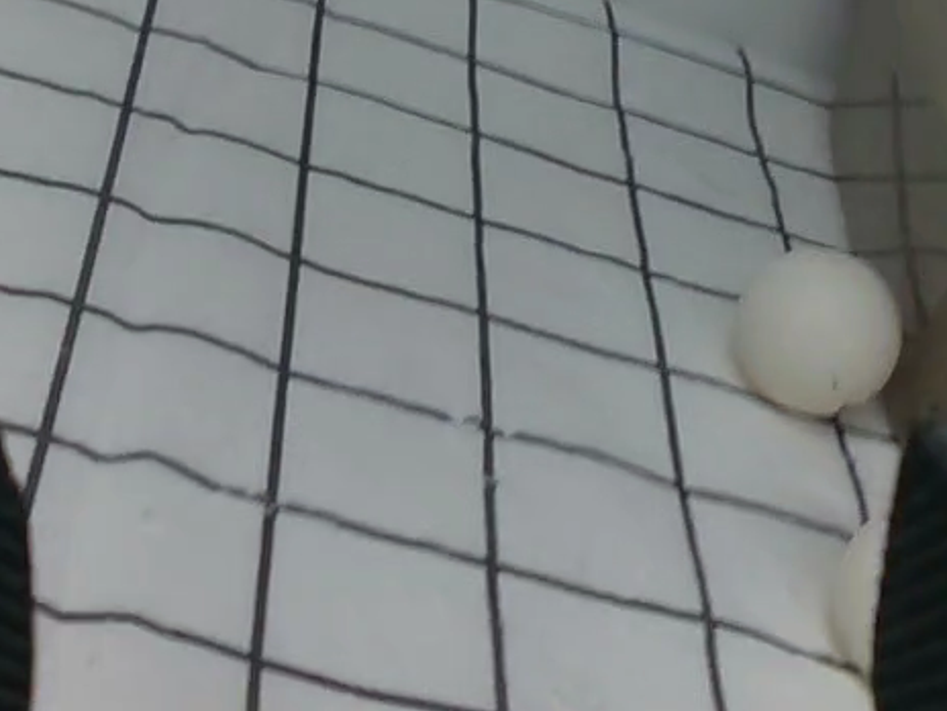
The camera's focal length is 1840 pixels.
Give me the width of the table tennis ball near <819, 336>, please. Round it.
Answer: I'd put it at 4 centimeters.
